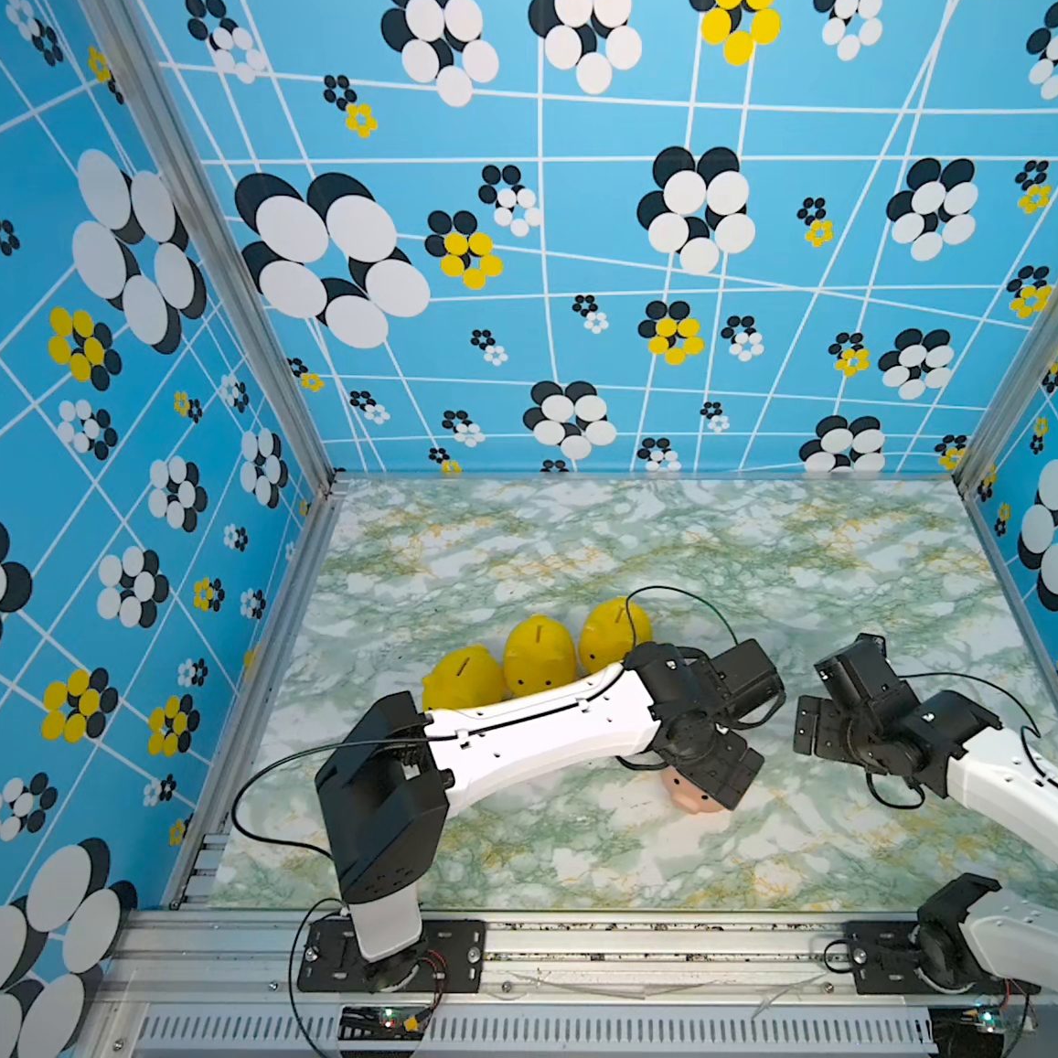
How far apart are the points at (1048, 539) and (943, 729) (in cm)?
63.5
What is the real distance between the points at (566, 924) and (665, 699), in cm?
40.6
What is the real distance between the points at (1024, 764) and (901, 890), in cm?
36.0
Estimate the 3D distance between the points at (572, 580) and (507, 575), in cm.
10.6
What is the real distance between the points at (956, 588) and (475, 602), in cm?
76.7
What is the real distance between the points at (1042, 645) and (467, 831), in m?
0.912
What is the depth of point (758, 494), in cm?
120.5
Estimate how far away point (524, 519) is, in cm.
116.7
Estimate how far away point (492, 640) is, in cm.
101.6
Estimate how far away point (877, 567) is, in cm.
110.1
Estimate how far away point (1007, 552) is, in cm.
115.9
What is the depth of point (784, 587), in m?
1.077
